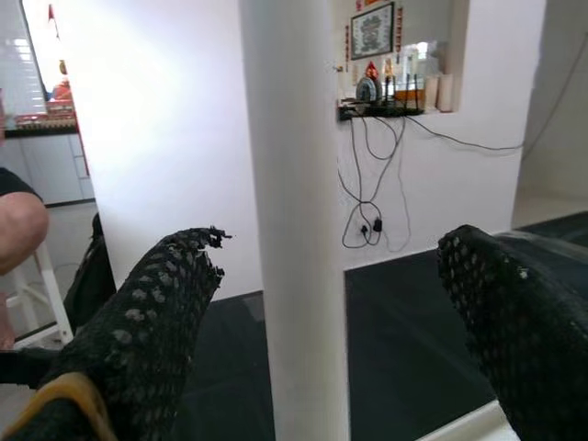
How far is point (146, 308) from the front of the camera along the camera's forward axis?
63mm

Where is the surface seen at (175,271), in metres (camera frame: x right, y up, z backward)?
(-0.024, -0.011, -0.075)

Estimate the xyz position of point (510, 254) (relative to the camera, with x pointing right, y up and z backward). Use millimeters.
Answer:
(44, -8, -76)

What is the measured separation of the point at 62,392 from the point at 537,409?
75 millimetres

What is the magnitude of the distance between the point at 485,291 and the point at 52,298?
1349mm

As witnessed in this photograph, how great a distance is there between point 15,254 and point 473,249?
1012 mm

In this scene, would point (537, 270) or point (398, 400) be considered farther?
point (398, 400)

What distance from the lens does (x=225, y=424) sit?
33.7cm

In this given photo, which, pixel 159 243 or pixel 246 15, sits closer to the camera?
pixel 159 243

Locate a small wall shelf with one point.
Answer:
[441, 118]

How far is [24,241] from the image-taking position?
83.7cm

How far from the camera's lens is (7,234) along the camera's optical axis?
0.818 m

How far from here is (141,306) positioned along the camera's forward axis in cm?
6.3

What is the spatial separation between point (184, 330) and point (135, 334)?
15 millimetres

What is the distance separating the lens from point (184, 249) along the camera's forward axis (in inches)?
3.23

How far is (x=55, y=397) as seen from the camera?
0.050 metres

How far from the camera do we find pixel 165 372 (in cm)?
6.5
